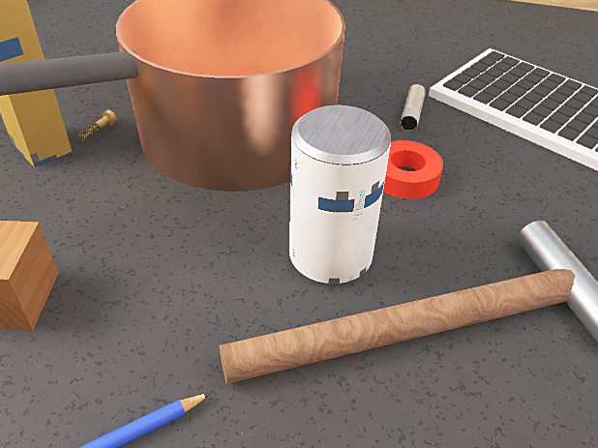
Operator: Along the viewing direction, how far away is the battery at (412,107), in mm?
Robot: 600
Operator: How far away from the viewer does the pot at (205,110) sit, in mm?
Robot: 467
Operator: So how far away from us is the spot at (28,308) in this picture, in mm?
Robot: 403
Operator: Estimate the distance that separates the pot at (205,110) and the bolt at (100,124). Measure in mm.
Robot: 167
